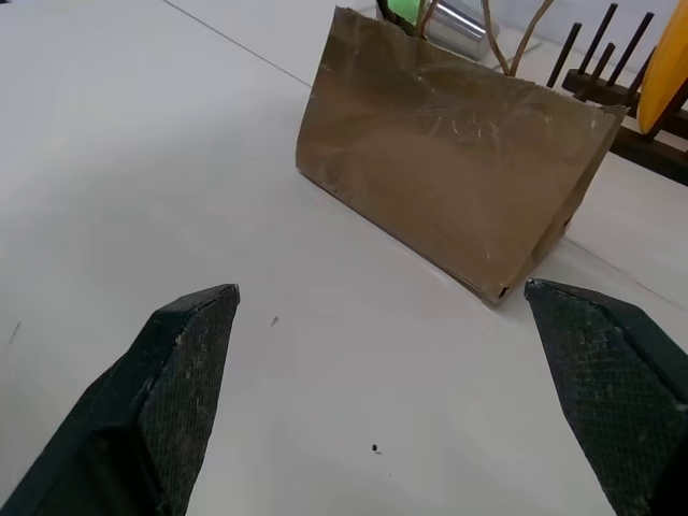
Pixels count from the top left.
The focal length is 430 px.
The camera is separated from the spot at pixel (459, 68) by 0.256 meters.
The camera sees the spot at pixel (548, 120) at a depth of 0.235 meters.
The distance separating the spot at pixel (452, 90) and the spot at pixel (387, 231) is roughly 0.107 meters.
